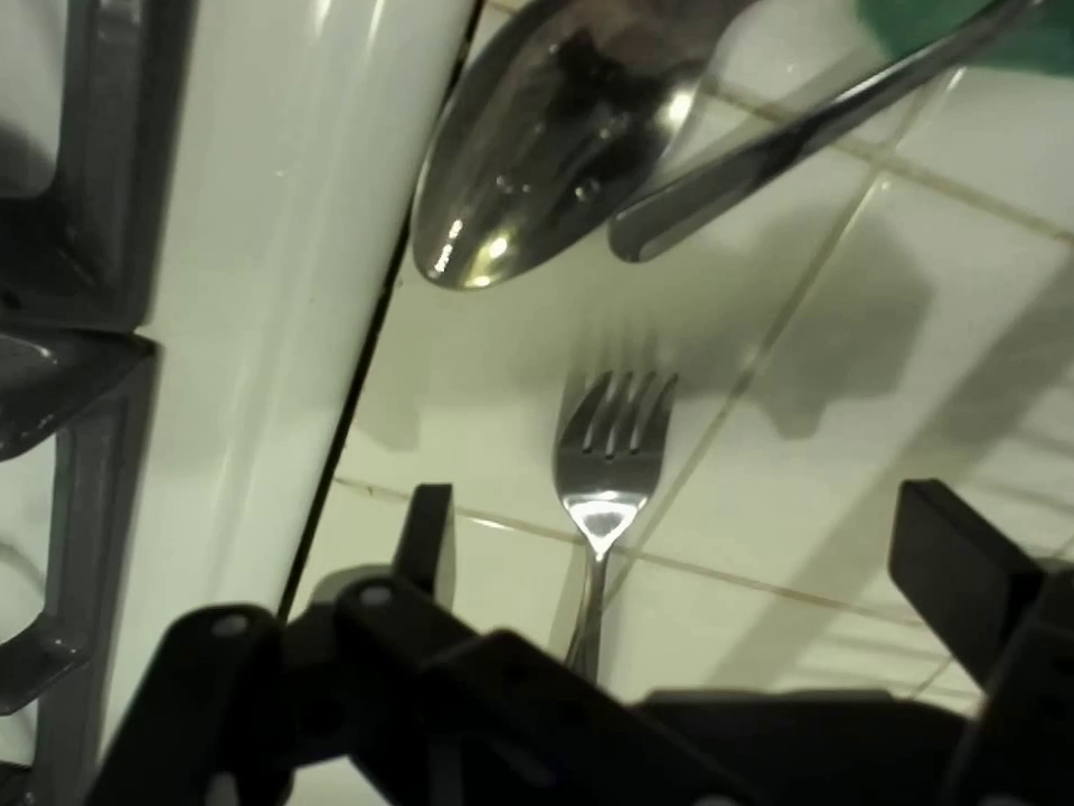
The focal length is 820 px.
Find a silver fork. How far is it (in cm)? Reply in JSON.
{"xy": [612, 438], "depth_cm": 18.8}
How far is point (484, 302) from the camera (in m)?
0.17
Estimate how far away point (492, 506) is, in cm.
20.5
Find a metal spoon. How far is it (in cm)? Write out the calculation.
Location: (562, 119)
Endpoints: (472, 64), (648, 177)
Apparent size = √((648 − 472)² + (177 − 64)²) = 209 px
True size ≈ 3.5 cm
Distance from the camera = focal length × true size ÷ apparent size = 820 × 3.5 ÷ 209 = 13.7 cm
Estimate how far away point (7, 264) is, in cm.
14.8
